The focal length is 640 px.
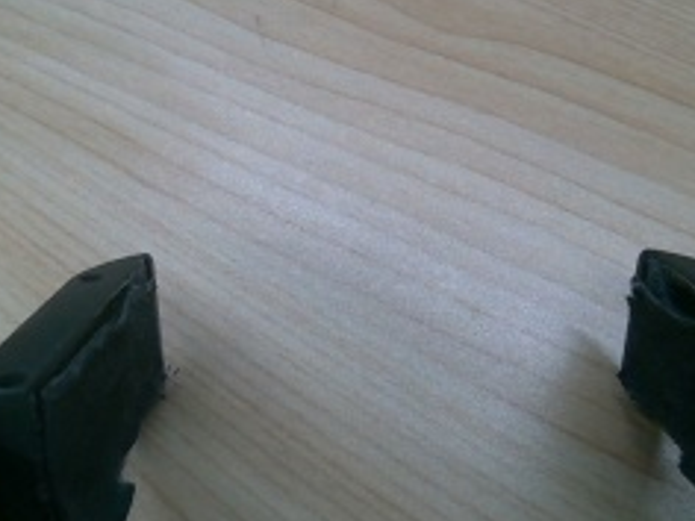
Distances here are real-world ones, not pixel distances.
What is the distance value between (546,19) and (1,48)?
0.121 meters

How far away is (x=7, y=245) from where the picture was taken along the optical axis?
0.114 metres

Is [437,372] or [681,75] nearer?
[437,372]

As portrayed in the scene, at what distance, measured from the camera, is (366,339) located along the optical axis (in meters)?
0.108

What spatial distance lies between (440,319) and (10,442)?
69 mm

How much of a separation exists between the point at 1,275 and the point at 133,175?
0.030 meters

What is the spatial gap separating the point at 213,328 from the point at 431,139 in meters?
0.057

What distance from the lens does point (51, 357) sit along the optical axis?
64 millimetres

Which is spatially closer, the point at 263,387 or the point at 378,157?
the point at 263,387

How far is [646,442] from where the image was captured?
0.331 feet

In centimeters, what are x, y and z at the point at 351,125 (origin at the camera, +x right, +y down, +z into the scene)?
(0.1, -2.7, 12.9)

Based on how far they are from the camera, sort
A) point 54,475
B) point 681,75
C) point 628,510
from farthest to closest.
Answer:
1. point 681,75
2. point 628,510
3. point 54,475

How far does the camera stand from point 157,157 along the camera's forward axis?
124mm

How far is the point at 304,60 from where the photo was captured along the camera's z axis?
0.137 metres

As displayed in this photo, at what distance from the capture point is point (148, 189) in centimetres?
12.1

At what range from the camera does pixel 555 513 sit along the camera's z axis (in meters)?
0.096

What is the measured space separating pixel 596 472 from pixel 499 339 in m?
0.025

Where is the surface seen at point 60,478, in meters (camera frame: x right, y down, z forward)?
(-0.028, 0.022, 0.063)

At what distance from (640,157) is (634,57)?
0.091ft

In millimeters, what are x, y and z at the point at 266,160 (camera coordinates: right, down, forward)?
(-16, -20, 125)

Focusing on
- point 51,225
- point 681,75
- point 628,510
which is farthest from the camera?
point 681,75

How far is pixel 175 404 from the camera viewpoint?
0.102 m
